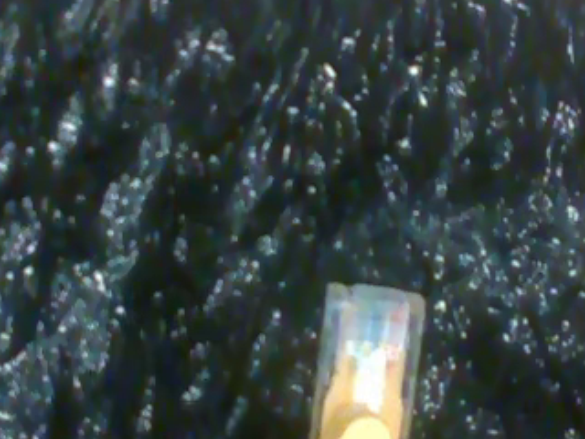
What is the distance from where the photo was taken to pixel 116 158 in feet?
0.43

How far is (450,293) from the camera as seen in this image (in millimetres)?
140

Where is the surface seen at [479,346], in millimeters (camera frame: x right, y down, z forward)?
(24, 16, 143)

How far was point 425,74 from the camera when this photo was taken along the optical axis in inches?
5.19

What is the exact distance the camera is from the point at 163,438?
0.14 metres

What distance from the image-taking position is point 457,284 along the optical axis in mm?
140

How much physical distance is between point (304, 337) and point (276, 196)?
0.02 m

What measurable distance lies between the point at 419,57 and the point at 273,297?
34mm

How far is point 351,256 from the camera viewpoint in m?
0.14

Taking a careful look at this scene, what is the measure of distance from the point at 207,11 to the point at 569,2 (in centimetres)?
4.3

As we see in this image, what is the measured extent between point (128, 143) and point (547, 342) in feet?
0.19

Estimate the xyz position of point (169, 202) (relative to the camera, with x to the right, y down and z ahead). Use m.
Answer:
(-0.015, -0.002, 0.134)

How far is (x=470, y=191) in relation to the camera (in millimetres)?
136

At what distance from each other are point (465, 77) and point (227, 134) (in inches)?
1.14

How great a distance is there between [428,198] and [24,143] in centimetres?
4.8

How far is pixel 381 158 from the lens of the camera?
134mm

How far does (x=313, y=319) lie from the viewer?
0.459 ft

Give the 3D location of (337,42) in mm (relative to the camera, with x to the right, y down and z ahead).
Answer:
(5, -20, 130)
